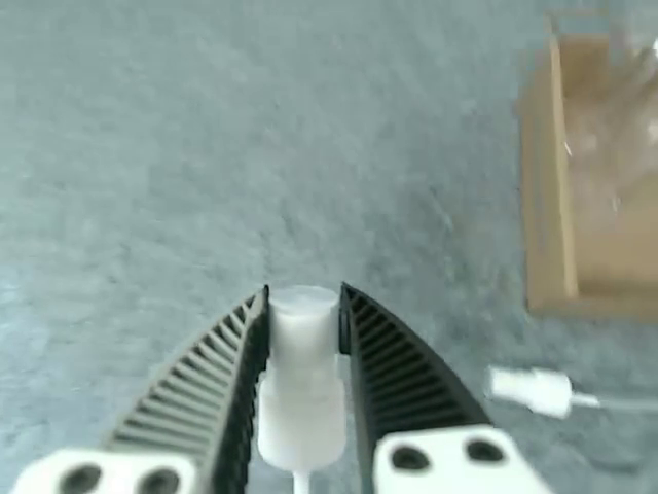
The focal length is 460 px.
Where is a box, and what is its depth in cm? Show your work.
Position in the image: (560, 175)
Endpoints: (587, 34), (587, 317)
Apparent span = 317 − 34 = 283 px
Physical span ≈ 18.5 cm
Distance from the camera = focal length × physical span / apparent span = 460 × 18.5 / 283 = 30.1 cm
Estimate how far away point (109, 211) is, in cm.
34.5
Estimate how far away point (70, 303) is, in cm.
32.0
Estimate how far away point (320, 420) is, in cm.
13.4
